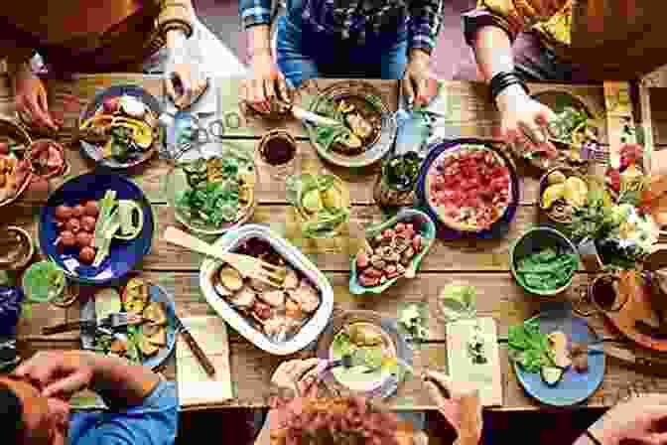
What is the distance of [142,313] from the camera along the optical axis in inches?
61.9

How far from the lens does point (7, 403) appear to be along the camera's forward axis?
1138mm

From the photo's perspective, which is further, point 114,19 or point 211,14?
point 211,14

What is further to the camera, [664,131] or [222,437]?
[222,437]

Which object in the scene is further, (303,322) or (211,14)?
(211,14)

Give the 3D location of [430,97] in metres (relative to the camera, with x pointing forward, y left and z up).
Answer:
(1.73, -0.26, 0.33)

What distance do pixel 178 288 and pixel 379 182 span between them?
0.57 metres

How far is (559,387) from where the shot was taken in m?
1.60

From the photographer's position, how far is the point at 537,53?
2006mm

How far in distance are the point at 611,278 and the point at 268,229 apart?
0.87 m

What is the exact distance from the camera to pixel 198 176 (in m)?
1.62

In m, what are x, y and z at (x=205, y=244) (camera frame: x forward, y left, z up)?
(1.58, 0.31, -0.05)

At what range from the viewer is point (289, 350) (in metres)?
1.55

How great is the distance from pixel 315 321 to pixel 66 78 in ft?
2.93

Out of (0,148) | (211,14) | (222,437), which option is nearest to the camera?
(0,148)

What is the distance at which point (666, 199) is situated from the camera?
1600 mm

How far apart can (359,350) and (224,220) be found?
1.52ft

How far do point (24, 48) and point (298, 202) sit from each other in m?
0.80

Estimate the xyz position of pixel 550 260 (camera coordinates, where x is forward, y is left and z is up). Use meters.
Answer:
(1.66, -0.55, -0.10)

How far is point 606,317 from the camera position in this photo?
164 cm

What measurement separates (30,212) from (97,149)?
0.22 metres

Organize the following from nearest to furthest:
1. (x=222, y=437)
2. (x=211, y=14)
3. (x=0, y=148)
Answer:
(x=0, y=148) → (x=222, y=437) → (x=211, y=14)

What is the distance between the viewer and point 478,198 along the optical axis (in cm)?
167
